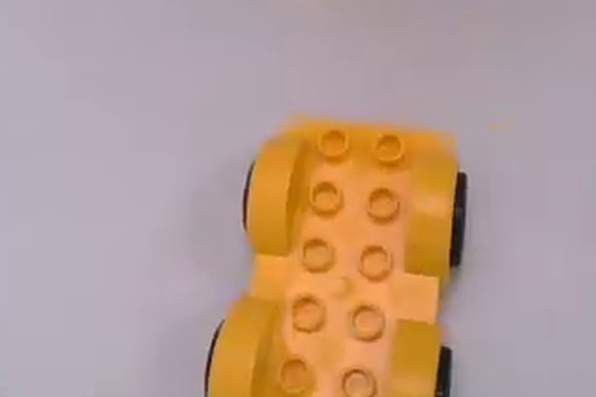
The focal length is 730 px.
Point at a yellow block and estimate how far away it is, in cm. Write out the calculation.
Position in the image: (330, 362)
Edge pixels: (243, 298), (435, 316)
Size in pixels = √((435 - 243)² + (316 - 298)²) = 193 px
Physical size ≈ 5.1 cm
Depth = focal length × physical size / size in pixels = 730 × 5.1 / 193 = 19.3 cm
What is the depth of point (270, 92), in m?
0.248
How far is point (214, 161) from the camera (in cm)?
24.0
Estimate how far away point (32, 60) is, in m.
0.269
